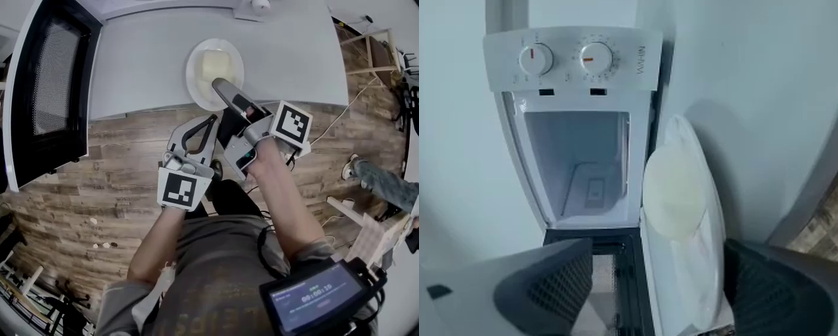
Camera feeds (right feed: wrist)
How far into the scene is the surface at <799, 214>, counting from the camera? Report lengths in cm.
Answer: 6.0 centimetres.
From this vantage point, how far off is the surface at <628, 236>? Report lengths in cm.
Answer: 42.3 centimetres.
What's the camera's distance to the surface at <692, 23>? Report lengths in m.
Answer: 0.143 metres.
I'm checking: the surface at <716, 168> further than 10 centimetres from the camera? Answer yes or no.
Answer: Yes.
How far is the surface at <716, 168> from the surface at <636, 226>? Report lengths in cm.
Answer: 34.9 centimetres.
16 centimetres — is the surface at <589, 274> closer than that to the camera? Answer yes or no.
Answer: Yes.
